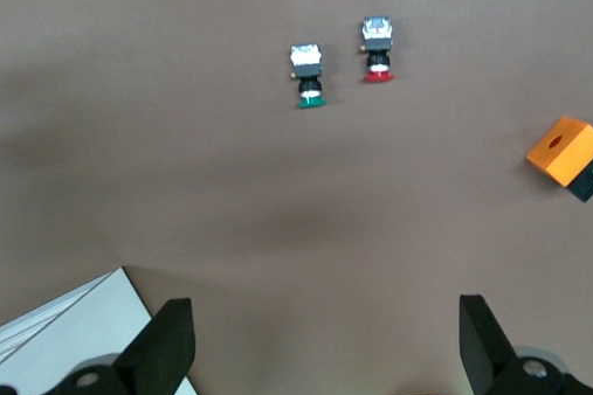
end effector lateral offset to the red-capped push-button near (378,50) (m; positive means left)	-0.041
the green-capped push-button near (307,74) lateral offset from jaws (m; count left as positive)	0.048
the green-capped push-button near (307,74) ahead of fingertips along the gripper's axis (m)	0.421
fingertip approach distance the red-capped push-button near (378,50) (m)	0.419
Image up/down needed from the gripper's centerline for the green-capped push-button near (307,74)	up
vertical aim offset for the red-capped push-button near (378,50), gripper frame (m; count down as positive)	-0.123
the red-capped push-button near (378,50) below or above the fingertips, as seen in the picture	above
